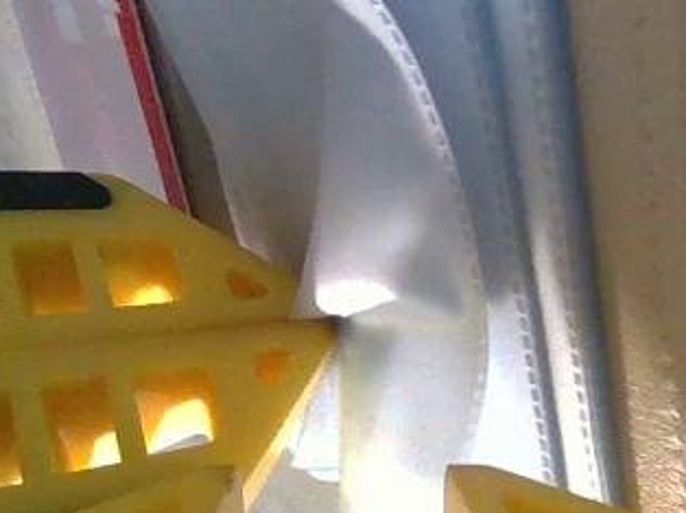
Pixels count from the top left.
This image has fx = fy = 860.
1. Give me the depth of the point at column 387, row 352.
It's 0.109 m away.
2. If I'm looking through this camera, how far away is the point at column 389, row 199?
It's 0.096 m away.
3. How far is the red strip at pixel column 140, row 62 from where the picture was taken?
Close to 0.133 m.
